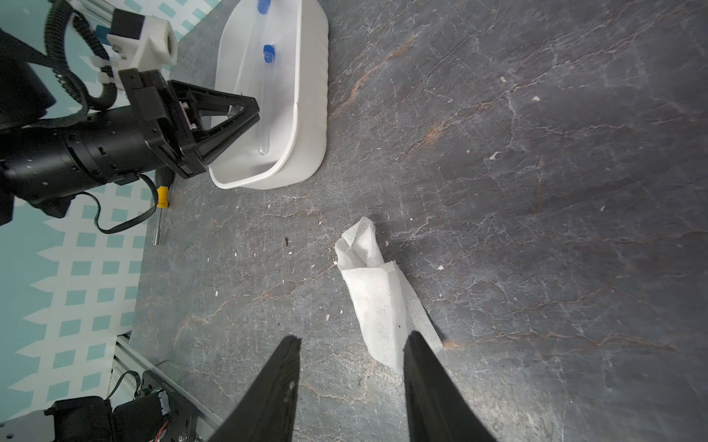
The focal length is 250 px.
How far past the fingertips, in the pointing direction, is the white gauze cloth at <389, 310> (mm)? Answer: Something like 79 millimetres.
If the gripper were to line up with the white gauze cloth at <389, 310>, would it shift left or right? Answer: I'd say right.
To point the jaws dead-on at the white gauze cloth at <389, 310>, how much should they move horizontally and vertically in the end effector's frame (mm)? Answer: It's 31 millimetres to the right and 61 millimetres down in the gripper's frame.
